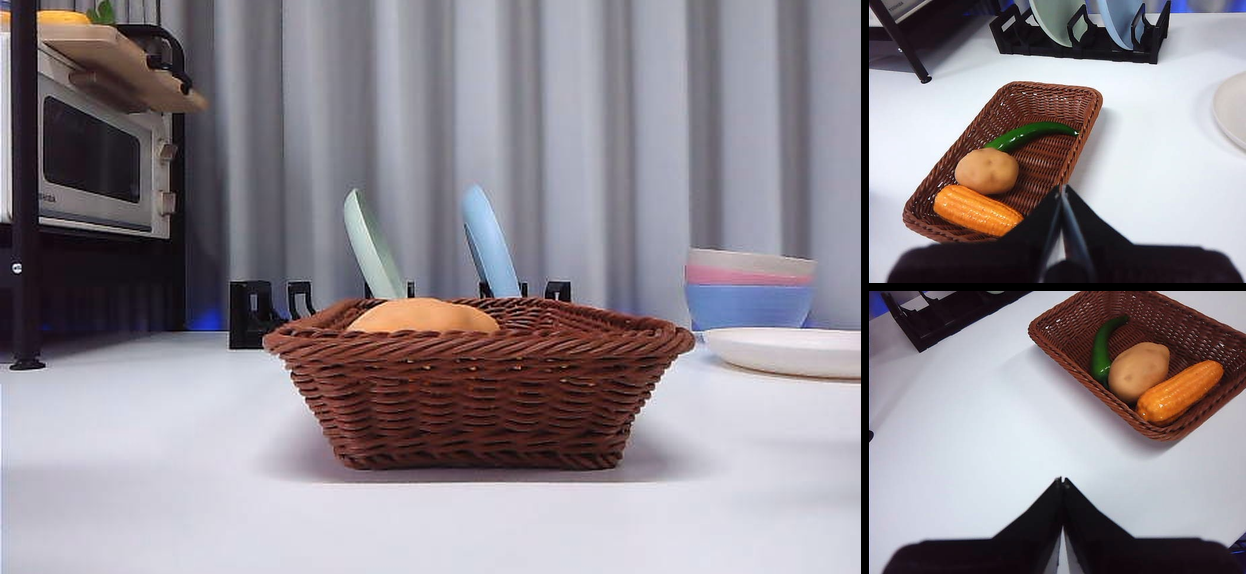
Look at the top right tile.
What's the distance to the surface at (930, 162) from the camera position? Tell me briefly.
The estimated depth of the surface at (930, 162) from the camera is 47.7 cm.

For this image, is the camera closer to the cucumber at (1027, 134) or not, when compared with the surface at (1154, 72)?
Yes.

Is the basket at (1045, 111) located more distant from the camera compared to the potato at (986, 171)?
Yes.

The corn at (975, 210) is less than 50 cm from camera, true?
Yes.

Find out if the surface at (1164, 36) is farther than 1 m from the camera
No.

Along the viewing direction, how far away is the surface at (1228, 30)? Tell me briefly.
In this image, the depth of the surface at (1228, 30) is roughly 59.2 cm.

